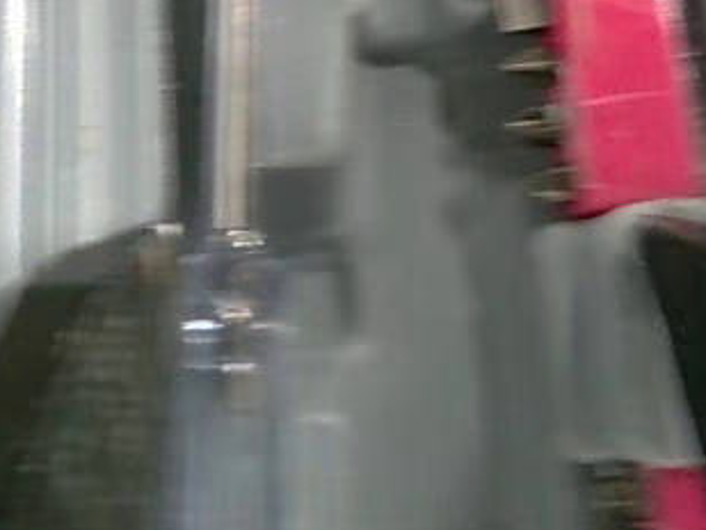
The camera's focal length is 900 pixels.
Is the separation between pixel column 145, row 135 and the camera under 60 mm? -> no
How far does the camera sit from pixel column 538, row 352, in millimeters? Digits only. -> 110
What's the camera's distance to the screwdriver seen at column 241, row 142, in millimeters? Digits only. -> 107
